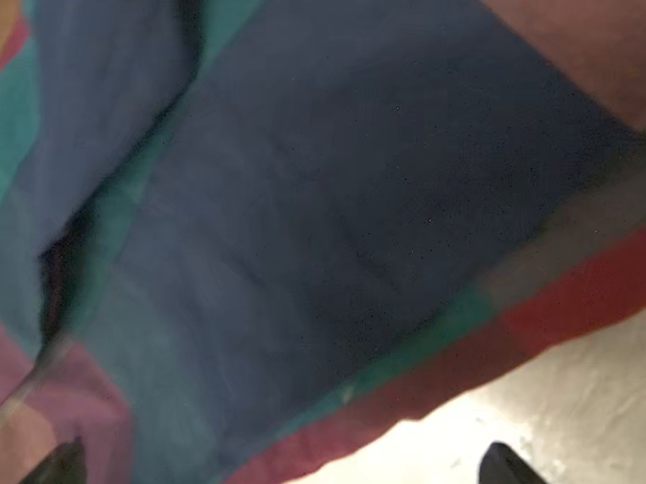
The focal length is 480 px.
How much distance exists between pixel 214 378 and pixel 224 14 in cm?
10.3

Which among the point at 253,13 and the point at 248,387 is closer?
the point at 253,13

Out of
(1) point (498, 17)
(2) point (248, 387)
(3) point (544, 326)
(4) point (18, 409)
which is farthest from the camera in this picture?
(4) point (18, 409)

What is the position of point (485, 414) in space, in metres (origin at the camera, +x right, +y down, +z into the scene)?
(0.046, 0.046, 0.145)

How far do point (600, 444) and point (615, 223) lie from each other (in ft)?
0.186

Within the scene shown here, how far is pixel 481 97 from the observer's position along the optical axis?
0.361 ft

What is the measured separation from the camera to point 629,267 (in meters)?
0.119

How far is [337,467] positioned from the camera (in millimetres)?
167

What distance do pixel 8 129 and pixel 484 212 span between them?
0.541 ft

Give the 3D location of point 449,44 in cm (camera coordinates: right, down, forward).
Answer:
(2.8, -4.3, 11.0)

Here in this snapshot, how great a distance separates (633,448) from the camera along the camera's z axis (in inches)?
5.18

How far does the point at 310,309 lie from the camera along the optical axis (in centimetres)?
13.7

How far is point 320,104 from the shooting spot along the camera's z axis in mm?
121

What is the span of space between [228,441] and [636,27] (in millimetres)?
149

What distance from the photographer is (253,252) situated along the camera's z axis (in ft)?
0.457

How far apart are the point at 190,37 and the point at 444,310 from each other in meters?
0.096

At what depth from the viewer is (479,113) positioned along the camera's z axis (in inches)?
4.38

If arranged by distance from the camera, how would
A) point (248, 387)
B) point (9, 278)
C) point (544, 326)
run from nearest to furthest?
point (544, 326)
point (248, 387)
point (9, 278)

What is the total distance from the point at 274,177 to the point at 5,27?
141mm

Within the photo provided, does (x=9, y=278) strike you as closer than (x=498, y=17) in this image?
No

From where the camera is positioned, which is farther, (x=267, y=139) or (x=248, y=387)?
(x=248, y=387)

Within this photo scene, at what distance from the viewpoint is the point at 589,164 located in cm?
11.1

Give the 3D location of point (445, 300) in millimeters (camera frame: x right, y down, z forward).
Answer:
(31, 14, 127)
